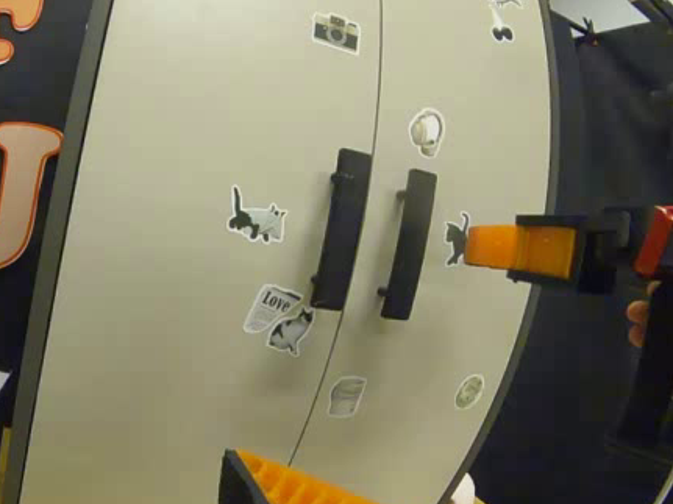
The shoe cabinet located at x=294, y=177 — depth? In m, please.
0.430 metres.
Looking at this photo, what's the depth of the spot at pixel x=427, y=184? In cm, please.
44.3 centimetres.
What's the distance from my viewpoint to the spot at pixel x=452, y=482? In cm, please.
58.4 centimetres.
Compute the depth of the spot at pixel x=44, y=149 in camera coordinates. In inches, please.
29.0 inches.
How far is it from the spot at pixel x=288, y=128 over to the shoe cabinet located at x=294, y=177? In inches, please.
1.9 inches.
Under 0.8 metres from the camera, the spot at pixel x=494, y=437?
No.
